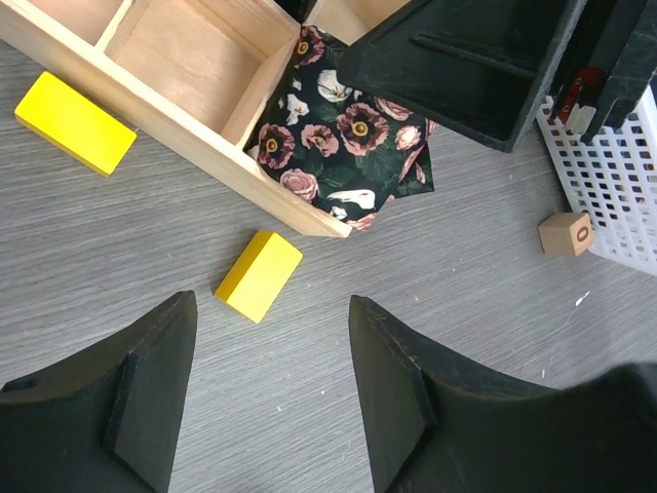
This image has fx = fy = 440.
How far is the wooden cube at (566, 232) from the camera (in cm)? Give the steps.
Real size ≈ 3.9 cm
Edges: (566, 213), (566, 256)
Size in pixels = 256 − 213 = 43 px
Distance from the camera = focal length × real size / size in pixels = 440 × 3.9 / 43 = 39.9 cm
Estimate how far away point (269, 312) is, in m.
0.29
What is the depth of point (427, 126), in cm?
20.2
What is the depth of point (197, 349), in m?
0.27
